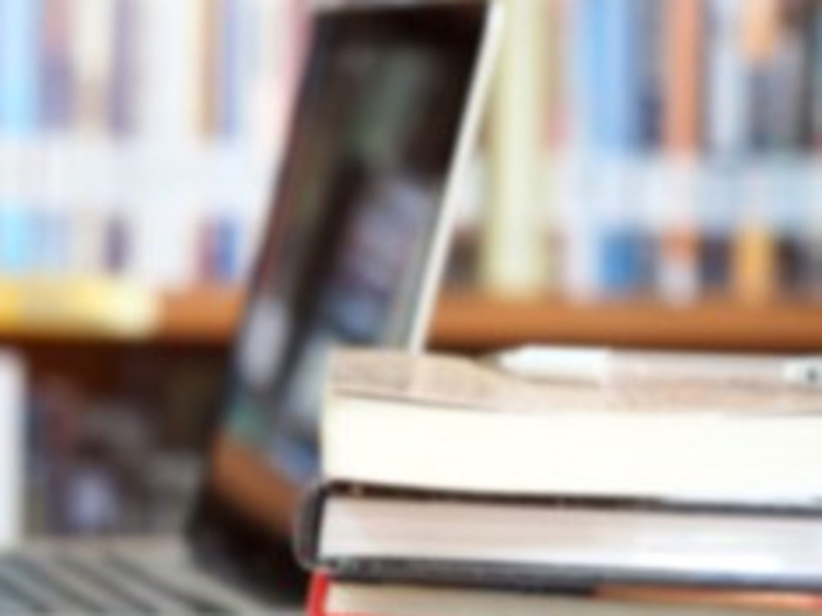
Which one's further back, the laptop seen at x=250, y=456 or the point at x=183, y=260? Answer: The point at x=183, y=260
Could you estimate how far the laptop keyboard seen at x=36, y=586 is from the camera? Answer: 1.8m
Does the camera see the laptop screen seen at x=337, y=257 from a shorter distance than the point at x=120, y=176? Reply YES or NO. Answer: YES
